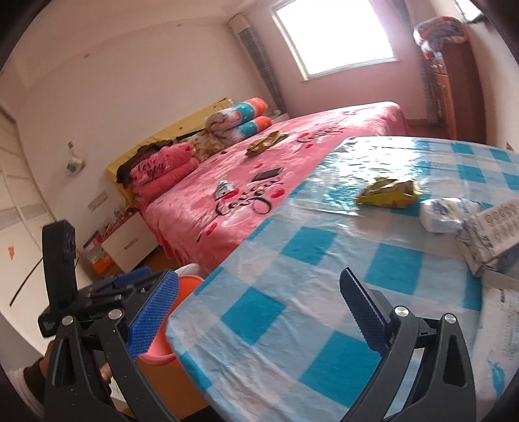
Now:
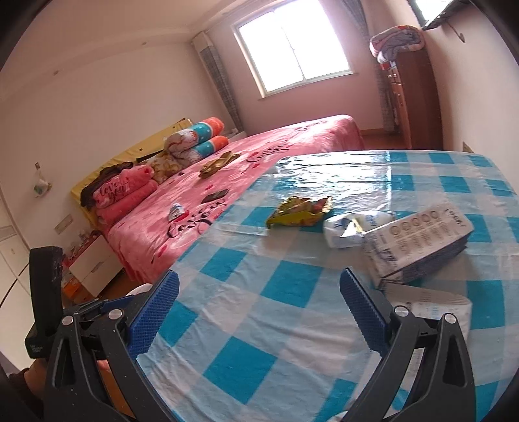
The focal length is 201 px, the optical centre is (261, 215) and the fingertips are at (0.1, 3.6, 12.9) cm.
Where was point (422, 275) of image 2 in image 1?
[508, 264]
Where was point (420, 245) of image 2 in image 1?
[507, 235]
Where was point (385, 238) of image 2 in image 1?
[482, 225]
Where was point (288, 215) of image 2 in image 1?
[381, 194]
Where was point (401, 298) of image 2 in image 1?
[495, 284]
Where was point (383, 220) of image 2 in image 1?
[474, 208]
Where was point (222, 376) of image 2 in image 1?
[325, 380]
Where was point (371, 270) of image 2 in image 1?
[468, 256]
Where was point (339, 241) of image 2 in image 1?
[437, 225]
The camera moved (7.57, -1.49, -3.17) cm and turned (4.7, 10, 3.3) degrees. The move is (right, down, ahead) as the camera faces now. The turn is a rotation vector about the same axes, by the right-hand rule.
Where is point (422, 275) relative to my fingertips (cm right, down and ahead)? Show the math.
In image 1: (508, 264)
Lens distortion: too large to triangulate
Estimated depth: about 13.9 cm
Right of the camera: about 15.5 cm
Down from the camera: about 5.8 cm
Offset = (right, down, depth) - fingertips = (15.5, 5.8, 13.9) - (0.1, 3.6, 12.9) = (15.4, 2.2, 1.0) cm
Between the fingers? no
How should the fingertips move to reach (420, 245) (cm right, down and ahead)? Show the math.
In image 1: (507, 235)
Lens distortion: too large to triangulate
Estimated depth: about 14.4 cm
Right of the camera: about 15.1 cm
Down from the camera: about 2.9 cm
Offset = (right, down, depth) - fingertips = (15.1, 2.9, 14.4) - (0.1, 3.6, 12.9) = (15.0, -0.7, 1.5) cm
Between the fingers? no
